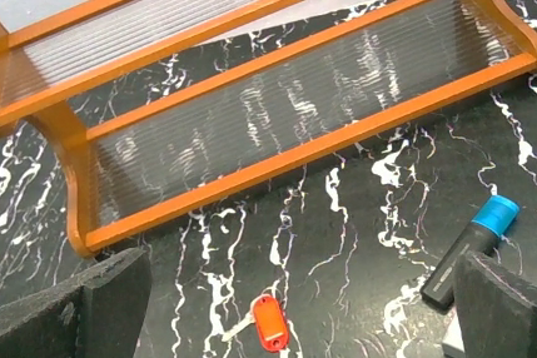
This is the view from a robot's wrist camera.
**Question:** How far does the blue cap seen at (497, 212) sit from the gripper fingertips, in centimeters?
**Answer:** 32.0

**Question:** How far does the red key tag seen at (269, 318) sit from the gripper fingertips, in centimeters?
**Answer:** 30.7

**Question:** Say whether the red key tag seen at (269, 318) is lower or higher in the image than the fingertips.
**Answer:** lower

